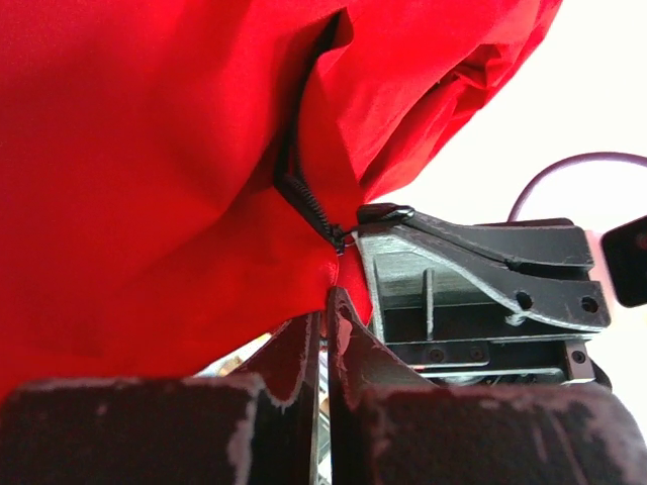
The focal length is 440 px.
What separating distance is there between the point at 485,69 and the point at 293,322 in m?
0.514

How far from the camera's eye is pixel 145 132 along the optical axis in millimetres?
140

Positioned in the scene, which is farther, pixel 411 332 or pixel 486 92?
pixel 486 92

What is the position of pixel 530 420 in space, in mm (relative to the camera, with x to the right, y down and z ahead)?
(15, 13, 31)

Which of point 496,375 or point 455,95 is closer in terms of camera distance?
point 496,375

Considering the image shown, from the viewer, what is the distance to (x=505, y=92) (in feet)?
2.220

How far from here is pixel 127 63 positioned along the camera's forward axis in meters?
0.124

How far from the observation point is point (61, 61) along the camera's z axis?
0.110 meters

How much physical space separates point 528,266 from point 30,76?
0.192 m

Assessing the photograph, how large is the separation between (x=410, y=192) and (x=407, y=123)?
0.726 ft

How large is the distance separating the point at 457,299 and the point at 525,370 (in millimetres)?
51

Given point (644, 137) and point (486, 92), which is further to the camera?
point (644, 137)

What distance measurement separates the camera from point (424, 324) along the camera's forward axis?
0.203 m

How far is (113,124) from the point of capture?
0.132m

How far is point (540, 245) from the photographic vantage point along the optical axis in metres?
0.198

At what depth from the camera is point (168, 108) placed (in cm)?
14.0

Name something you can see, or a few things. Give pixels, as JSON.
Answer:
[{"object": "black zip teeth", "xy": [297, 192]}]

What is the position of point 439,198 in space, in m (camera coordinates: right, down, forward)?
(0.194, -0.074, 0.730)
